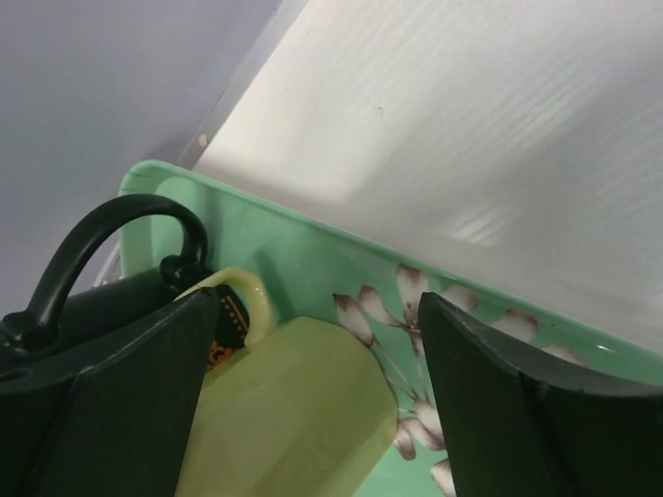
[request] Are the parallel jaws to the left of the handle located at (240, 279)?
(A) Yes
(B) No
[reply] B
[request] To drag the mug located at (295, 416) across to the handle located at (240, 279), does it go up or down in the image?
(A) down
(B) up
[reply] B
